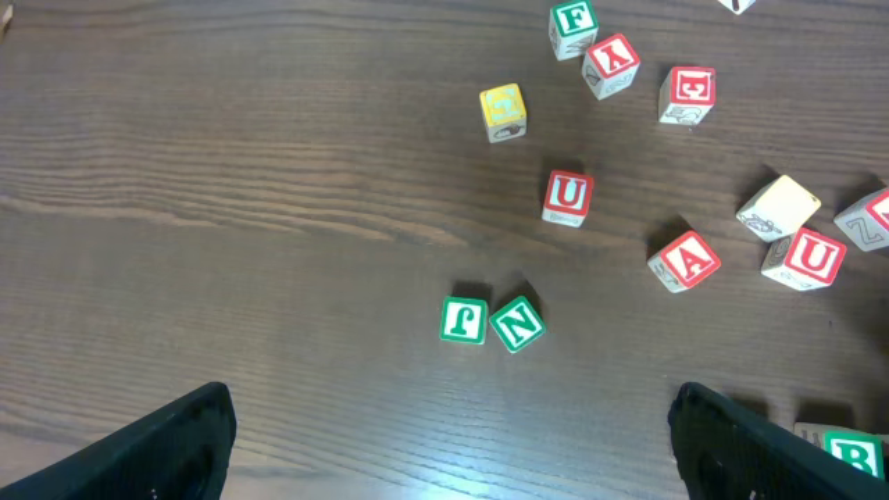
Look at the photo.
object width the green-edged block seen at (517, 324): 0.03 m.
